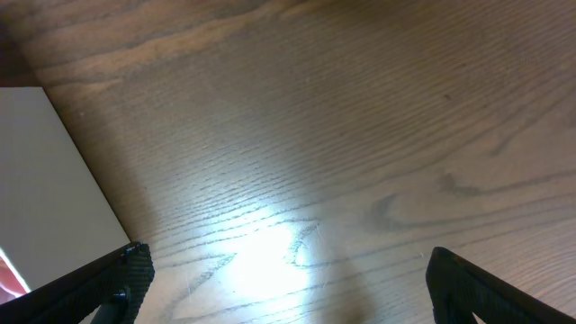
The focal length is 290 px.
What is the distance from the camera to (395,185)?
275mm

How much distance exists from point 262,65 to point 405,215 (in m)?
0.194

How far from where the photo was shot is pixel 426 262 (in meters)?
0.299

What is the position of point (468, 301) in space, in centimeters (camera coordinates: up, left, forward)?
(-3.6, -4.7, 7.4)

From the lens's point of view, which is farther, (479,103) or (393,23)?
(479,103)

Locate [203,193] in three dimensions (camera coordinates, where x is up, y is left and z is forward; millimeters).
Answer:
(-30, 74, 264)

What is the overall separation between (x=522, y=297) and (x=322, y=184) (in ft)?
0.685

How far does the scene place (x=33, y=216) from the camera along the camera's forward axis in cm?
18.1

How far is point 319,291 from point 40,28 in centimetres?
33.4

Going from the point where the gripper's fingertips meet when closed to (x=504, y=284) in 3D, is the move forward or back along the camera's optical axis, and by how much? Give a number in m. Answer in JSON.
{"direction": "back", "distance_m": 0.028}

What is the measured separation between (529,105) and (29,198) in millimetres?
400

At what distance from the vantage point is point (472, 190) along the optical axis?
28.1cm

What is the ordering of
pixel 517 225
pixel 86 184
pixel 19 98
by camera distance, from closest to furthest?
pixel 19 98, pixel 86 184, pixel 517 225

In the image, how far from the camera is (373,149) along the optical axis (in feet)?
0.868

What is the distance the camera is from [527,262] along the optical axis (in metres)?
0.307

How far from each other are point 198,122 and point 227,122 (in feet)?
0.080

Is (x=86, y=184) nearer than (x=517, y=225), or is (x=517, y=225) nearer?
(x=86, y=184)

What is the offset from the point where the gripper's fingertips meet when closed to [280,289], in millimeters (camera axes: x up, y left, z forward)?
(-96, 5, 201)

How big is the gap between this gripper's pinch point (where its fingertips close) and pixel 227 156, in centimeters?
17.4

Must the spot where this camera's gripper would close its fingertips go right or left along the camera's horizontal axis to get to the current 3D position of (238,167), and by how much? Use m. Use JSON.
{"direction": "left", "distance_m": 0.041}

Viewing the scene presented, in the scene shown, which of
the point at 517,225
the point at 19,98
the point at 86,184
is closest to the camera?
the point at 19,98

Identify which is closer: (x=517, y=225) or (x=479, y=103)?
(x=479, y=103)

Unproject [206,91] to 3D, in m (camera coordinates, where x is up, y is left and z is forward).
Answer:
(0.058, 0.065, 0.242)

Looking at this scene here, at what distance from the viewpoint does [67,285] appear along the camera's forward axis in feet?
0.209

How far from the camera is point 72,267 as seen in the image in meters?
0.195

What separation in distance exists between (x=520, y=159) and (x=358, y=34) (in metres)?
0.198

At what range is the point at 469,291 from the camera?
7.4 cm
